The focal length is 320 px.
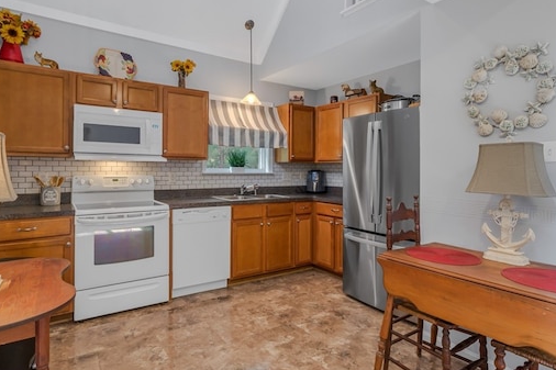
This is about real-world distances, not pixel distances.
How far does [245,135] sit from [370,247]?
2.07 m

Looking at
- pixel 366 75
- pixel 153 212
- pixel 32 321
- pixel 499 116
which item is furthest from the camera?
pixel 366 75

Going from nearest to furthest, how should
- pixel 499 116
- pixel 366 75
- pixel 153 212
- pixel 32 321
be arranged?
pixel 32 321, pixel 499 116, pixel 153 212, pixel 366 75

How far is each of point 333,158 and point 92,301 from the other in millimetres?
3256

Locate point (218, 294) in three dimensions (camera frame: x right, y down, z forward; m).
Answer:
(-0.66, 1.20, 3.50)

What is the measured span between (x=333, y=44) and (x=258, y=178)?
2108 millimetres

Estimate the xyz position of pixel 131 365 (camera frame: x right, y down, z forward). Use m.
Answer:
(-1.01, 1.24, 2.18)

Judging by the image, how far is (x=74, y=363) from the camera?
216 centimetres

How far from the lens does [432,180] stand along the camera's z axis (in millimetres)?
2607

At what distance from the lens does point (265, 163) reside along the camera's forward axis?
486 centimetres

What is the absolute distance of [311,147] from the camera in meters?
4.75

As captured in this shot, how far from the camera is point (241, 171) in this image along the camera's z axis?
457 centimetres

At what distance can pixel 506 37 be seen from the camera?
214 cm

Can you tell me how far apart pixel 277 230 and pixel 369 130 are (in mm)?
1649

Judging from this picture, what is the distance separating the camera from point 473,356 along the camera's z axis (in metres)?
2.41

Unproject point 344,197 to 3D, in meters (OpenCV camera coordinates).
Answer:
(0.72, 0.13, 3.54)

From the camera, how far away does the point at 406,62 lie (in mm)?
3871

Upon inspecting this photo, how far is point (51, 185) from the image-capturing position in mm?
3010

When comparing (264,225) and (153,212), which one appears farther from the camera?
(264,225)

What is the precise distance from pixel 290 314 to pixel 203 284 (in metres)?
1.06

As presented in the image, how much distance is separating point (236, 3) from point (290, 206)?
2.58 m

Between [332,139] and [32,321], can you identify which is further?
[332,139]
